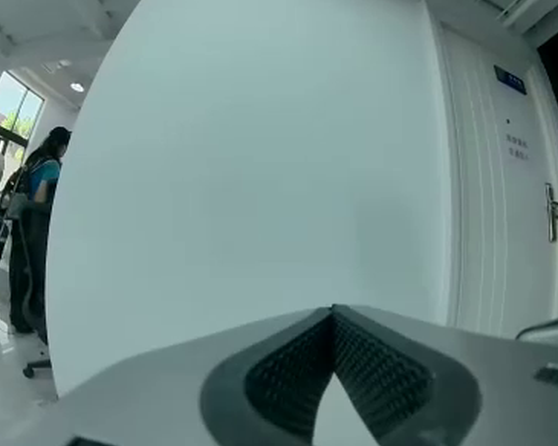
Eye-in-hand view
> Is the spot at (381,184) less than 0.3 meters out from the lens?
No
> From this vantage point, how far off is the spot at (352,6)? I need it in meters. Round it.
0.77 meters
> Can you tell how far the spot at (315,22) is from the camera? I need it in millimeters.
764 millimeters
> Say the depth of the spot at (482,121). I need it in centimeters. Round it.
78 centimeters
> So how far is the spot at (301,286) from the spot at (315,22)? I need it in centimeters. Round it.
106 centimeters
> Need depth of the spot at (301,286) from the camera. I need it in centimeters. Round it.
71 centimeters
